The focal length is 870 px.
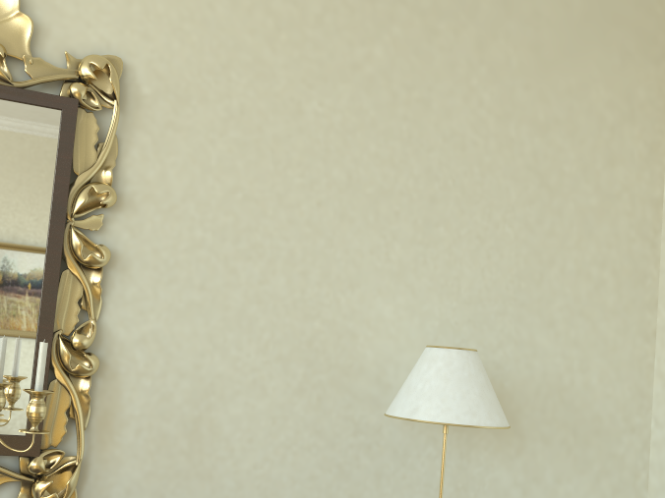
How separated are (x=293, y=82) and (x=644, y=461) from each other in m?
1.99

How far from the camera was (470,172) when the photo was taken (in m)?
3.19

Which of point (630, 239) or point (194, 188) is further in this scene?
point (630, 239)

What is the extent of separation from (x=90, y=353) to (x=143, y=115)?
0.75m

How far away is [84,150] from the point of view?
100 inches

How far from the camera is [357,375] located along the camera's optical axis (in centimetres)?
293

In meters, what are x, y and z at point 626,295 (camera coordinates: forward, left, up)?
(3.46, -1.13, -0.18)

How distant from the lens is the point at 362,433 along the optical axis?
2923 millimetres

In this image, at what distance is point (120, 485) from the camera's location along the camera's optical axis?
2.56 metres

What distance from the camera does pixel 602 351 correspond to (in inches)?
134

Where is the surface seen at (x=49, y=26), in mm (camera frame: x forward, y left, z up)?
(2573, 844, 667)

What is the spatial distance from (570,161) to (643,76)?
0.52 meters

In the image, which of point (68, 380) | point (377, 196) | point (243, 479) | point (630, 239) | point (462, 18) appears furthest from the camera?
point (630, 239)

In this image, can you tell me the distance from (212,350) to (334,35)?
1.14m

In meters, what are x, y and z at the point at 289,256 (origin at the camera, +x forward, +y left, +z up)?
(2.86, 0.14, -0.03)

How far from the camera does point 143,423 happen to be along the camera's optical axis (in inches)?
102

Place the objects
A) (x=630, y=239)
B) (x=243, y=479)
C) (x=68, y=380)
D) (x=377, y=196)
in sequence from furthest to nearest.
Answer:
1. (x=630, y=239)
2. (x=377, y=196)
3. (x=243, y=479)
4. (x=68, y=380)

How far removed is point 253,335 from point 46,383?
671mm

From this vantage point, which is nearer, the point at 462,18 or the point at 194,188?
the point at 194,188

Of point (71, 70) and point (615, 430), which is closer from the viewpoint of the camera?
point (71, 70)

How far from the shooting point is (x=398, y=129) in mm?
3075

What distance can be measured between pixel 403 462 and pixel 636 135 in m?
1.61

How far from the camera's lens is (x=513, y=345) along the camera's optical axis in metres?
3.22
